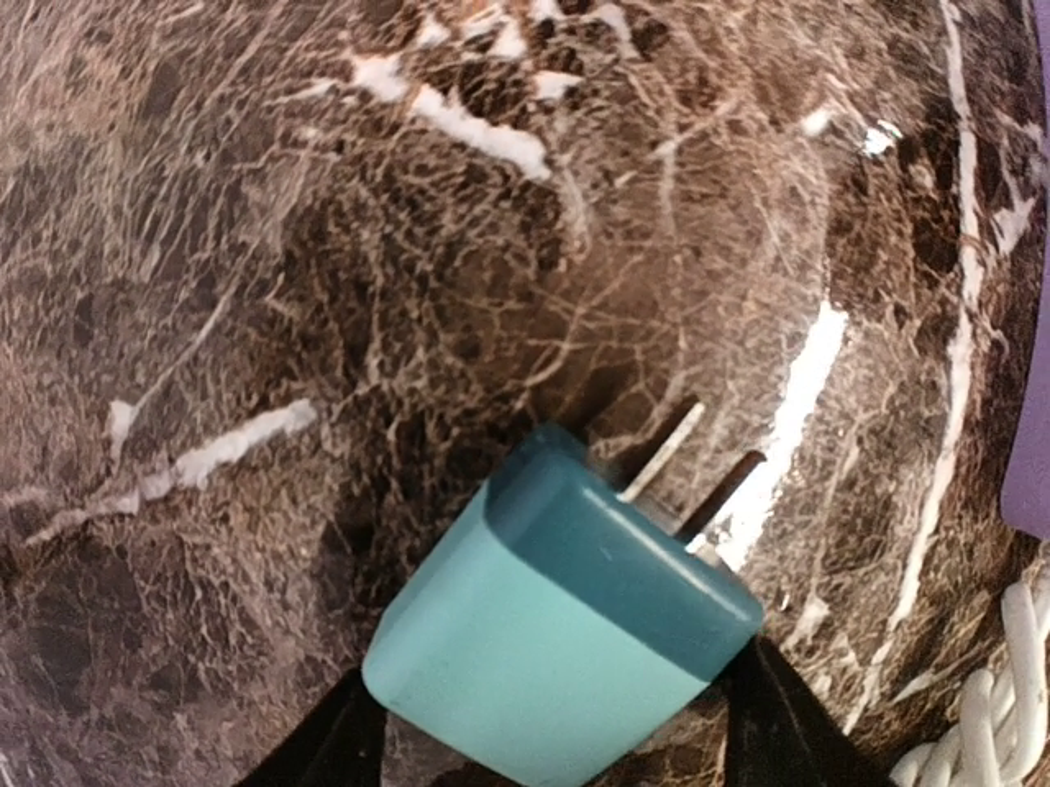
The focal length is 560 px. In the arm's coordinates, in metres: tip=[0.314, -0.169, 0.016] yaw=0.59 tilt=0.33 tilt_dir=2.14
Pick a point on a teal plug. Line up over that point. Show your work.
Teal plug: at (560, 627)
Going straight down, the gripper lands at: (525, 693)
Error right in the image: about 0.004 m
Error up in the image: about 0.028 m
Image right, in the arm's axes = (cos(yaw), sin(yaw)) = (cos(0.59), sin(0.59)) = (0.831, 0.556)
Image up, in the arm's axes = (-sin(yaw), cos(yaw)) = (-0.556, 0.831)
Move = error right * image right + error up * image up = 0.004 * (0.831, 0.556) + 0.028 * (-0.556, 0.831) = (-0.012, 0.025) m
Target = tip + move = (0.314, -0.169) + (-0.012, 0.025) = (0.302, -0.144) m
Length of the move = sqrt((-0.012)^2 + 0.025^2) = 0.028 m
Lined up to begin with (within 0.02 m)? 0.028 >= 0.02, so no
